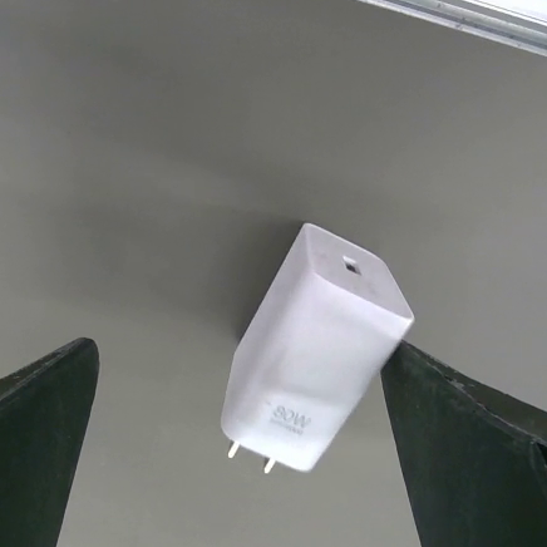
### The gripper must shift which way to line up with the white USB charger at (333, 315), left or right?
Right.

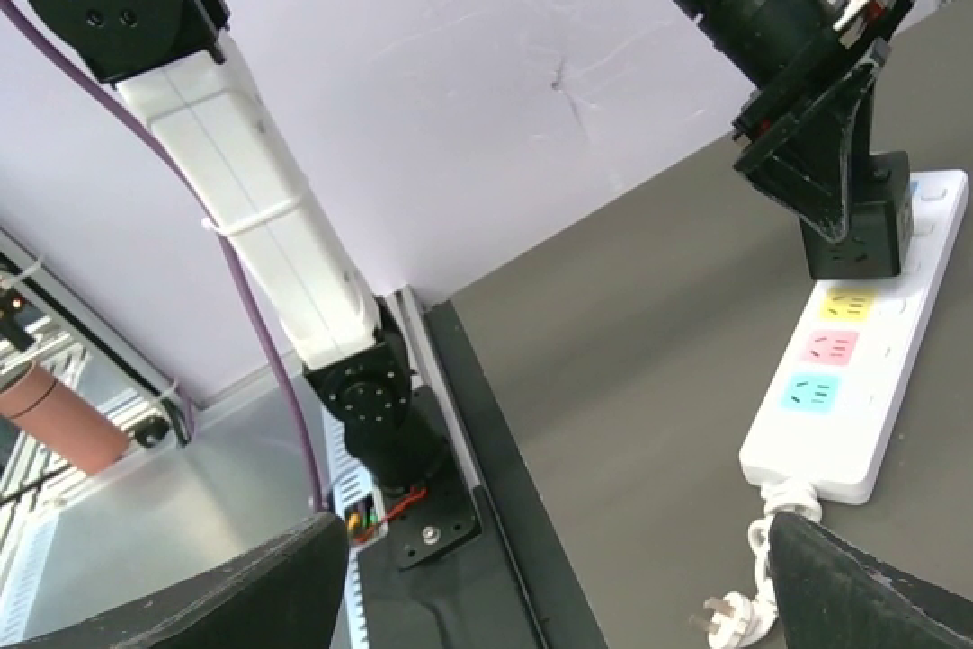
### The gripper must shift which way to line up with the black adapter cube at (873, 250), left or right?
Right.

